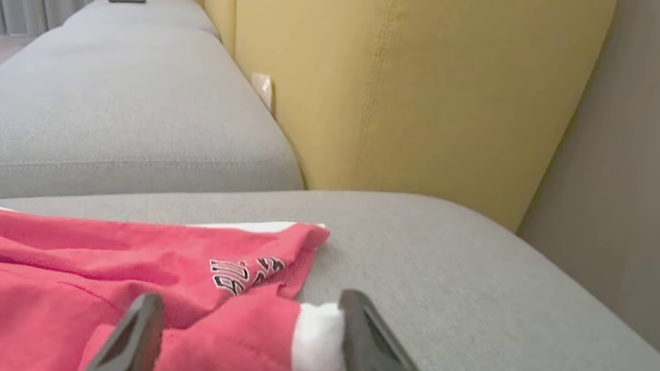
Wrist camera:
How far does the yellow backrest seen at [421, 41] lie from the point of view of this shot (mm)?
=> 531mm
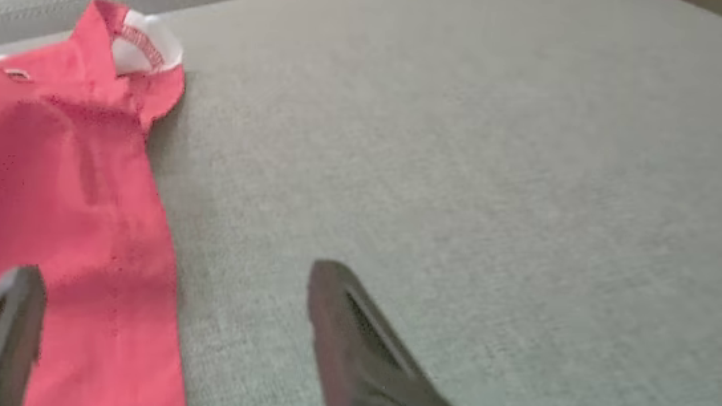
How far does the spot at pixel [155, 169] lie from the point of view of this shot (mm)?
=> 234mm
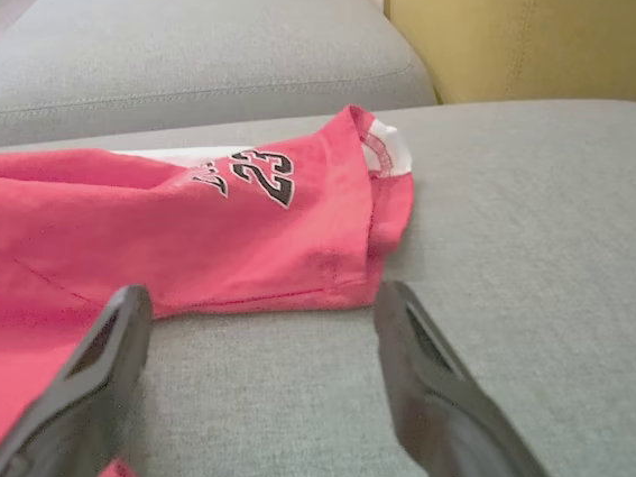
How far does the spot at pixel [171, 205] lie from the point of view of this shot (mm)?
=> 219mm
